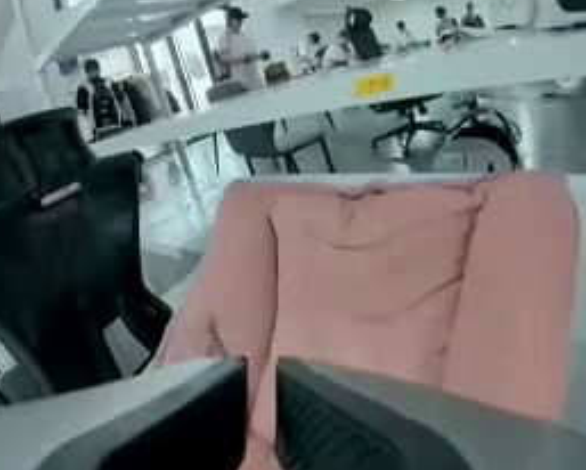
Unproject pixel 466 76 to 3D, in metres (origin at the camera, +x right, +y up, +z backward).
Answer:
(0.225, 0.196, -0.390)

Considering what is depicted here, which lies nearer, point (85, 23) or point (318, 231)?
point (318, 231)

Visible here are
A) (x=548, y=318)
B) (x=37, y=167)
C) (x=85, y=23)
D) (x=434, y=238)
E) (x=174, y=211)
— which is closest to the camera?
(x=548, y=318)

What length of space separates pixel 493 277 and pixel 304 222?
1.061ft

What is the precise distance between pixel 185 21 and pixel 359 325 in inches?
55.59

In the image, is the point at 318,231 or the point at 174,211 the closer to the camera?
the point at 318,231

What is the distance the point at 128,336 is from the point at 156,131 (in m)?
0.538

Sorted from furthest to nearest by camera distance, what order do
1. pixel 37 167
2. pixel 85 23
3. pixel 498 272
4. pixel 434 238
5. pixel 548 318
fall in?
pixel 85 23
pixel 37 167
pixel 434 238
pixel 498 272
pixel 548 318

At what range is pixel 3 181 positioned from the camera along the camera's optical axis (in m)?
0.511

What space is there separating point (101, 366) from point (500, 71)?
978 millimetres

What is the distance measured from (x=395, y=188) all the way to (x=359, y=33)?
2.253 m

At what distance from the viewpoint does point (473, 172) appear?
1077mm

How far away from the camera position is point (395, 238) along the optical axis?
518 mm

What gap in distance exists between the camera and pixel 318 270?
0.613 metres

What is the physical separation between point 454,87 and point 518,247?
21.9cm

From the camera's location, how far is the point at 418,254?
1.655 ft

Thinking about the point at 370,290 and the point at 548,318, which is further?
the point at 370,290

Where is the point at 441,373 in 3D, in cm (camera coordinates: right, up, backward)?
(22.1, -20.8, -48.9)

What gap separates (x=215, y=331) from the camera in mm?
657

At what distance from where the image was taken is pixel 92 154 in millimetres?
717

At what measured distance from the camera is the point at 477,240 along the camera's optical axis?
0.461 metres

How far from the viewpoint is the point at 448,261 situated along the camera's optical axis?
48.9 cm

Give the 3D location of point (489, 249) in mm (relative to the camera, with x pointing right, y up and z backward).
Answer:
(266, -24, -443)
